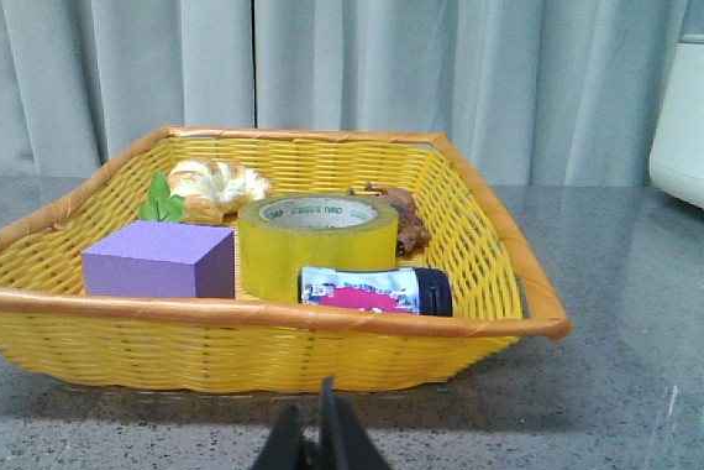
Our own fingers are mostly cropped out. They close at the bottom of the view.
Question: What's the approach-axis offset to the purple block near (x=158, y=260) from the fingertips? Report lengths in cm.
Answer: Something like 18.0 centimetres.

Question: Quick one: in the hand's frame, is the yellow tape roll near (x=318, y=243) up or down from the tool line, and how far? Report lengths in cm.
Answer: The TCP, moving up or down in the gripper's own frame to center on the yellow tape roll near (x=318, y=243), needs to go 3.7 centimetres down.

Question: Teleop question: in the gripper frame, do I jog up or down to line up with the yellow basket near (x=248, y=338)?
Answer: In the tool frame, pointing straight at the yellow basket near (x=248, y=338) requires the gripper to move down.

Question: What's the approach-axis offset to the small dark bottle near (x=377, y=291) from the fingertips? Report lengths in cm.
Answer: Something like 19.0 centimetres.

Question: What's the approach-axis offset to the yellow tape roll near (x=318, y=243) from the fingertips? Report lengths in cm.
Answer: Something like 25.8 centimetres.

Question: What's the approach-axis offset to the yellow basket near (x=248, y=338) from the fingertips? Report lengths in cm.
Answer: Something like 13.9 centimetres.

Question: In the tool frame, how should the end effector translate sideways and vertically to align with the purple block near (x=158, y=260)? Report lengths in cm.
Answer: In the end effector's frame, pointing the fingers straight at the purple block near (x=158, y=260) calls for a shift of 7.5 centimetres left and 2.2 centimetres down.

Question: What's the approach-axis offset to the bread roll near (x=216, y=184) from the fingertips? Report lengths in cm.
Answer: Something like 42.8 centimetres.

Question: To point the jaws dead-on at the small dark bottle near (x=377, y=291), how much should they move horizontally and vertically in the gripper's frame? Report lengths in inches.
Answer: It's 1.3 inches right and 1.6 inches down in the gripper's frame.

